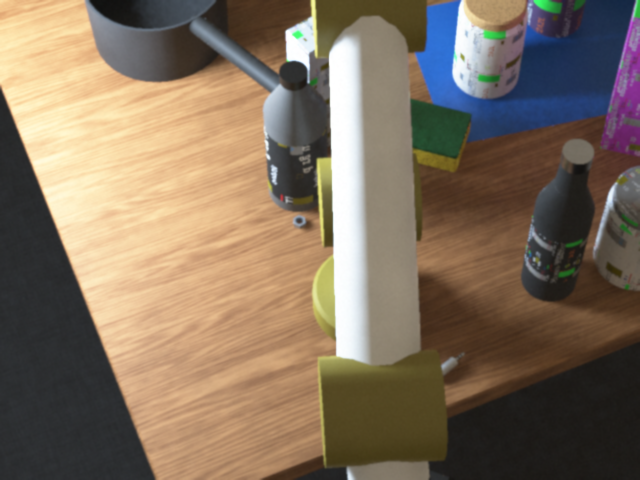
- Roughly how far is pixel (126, 67) from the bottle at (294, 139) in the actual scene in feet? No need to be exact.
- 1 foot
- the camera and the bottle at (294, 139) more than 2 feet apart?
A) Yes
B) No
- A
- please estimate depth for pixel (633, 262)
A) 5 feet
B) 3 feet
- A
- the depth at pixel (126, 67)?
A) 6 feet
B) 3 feet
- A
- Compare pixel (116, 414) with pixel (601, 309): which one is closer to the camera?
A) pixel (601, 309)
B) pixel (116, 414)
- A
- Checking: how far is pixel (94, 33) from my camera right now?
A) 6 feet
B) 4 feet
- A
- Please give distance of pixel (94, 33) from pixel (601, 309).
A) 2 feet
B) 1 foot
- A
